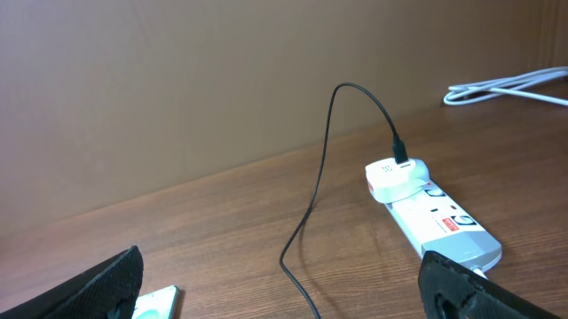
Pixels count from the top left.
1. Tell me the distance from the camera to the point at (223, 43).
approx. 21.1 inches
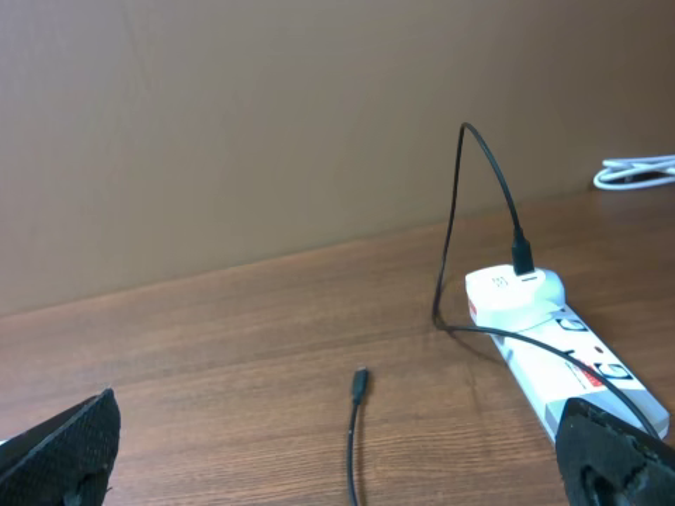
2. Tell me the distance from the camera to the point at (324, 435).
approx. 13.1 inches
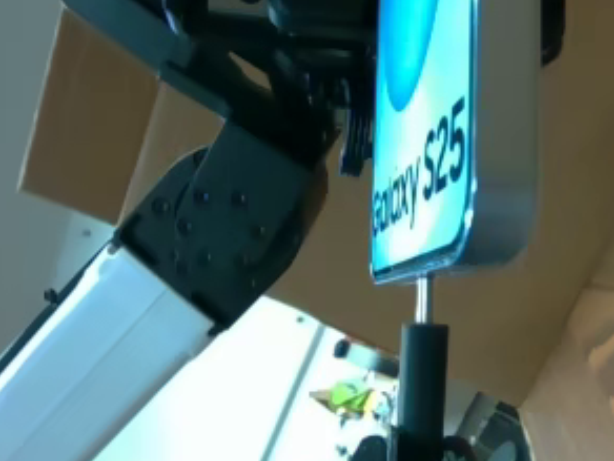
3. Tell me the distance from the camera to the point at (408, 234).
approx. 3.6 inches
